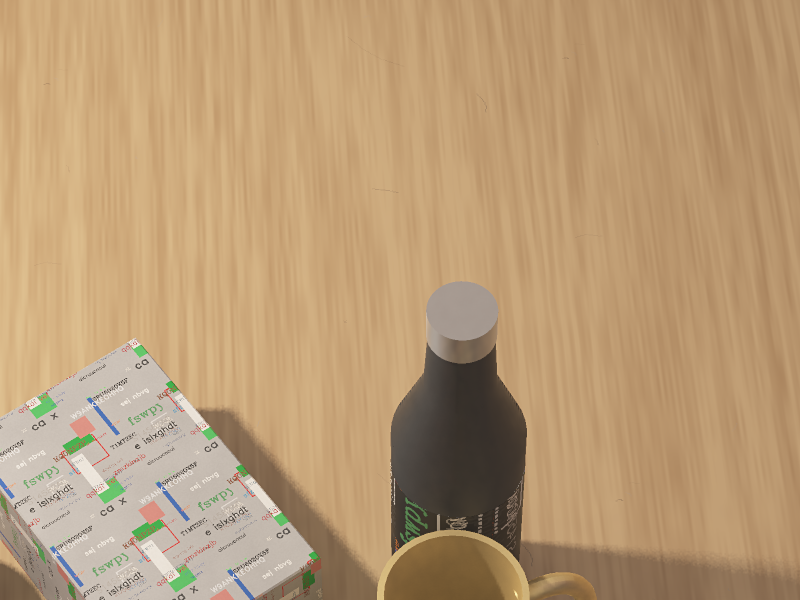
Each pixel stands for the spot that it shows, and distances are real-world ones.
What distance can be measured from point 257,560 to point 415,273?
228 millimetres

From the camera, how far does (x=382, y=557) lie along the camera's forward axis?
4.839 ft

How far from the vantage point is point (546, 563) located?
4.832 ft

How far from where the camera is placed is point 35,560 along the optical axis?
1437 mm

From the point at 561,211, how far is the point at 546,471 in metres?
0.159

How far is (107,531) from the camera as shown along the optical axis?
1409 millimetres

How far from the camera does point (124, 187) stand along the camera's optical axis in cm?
160.3

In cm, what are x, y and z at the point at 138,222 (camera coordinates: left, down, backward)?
(13.5, -4.0, -159.0)

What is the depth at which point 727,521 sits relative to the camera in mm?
1486

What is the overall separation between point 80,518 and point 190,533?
0.169 ft

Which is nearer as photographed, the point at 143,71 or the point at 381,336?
the point at 381,336

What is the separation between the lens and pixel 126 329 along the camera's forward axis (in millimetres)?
1551

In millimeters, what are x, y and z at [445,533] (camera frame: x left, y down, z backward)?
(-20, 103, -1357)

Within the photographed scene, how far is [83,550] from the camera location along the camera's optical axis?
140.3 cm

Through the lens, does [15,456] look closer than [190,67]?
Yes

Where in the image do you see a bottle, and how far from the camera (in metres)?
[459, 430], 1.316 metres

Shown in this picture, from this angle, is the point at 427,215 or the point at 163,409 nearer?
the point at 163,409

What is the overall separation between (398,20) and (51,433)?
1.157ft
